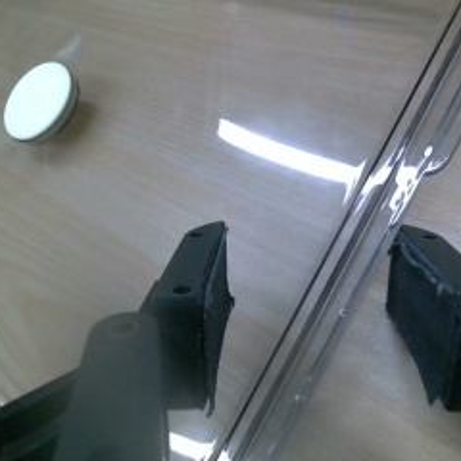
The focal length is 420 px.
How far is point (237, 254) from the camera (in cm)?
12.9
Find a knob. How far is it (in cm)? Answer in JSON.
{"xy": [41, 102], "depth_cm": 17.1}
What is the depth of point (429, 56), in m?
0.136
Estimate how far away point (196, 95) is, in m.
0.162
